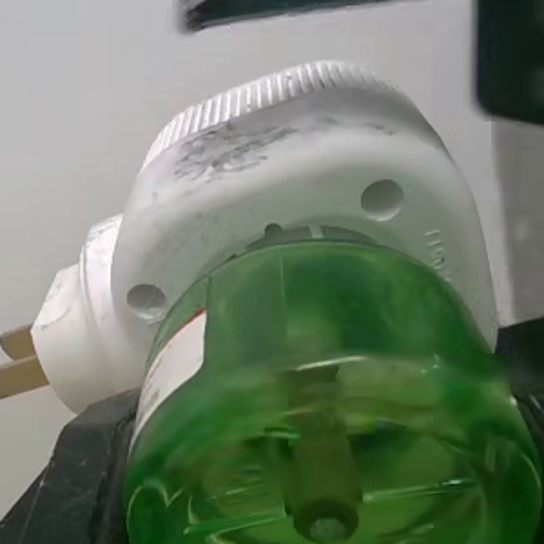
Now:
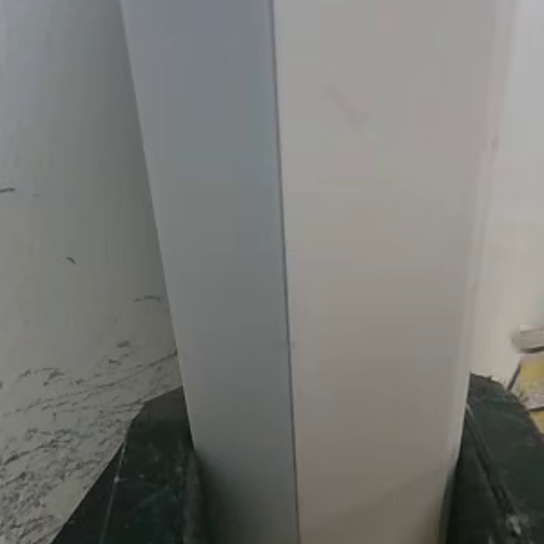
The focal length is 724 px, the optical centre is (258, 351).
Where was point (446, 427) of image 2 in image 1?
moved
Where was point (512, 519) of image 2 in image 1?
on the gripper
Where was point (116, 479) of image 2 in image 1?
on the gripper
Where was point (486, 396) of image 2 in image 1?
on the gripper
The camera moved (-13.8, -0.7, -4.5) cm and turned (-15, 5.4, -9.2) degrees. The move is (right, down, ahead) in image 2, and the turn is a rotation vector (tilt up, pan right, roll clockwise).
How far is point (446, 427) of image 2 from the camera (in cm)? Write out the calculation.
Match in image 1: it moved, so can't triangulate
Depth by eye ~ 7.0 cm
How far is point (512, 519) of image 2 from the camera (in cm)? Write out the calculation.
Match in image 1: it moves with the camera, so can't triangulate
Depth by eye ~ 6.3 cm
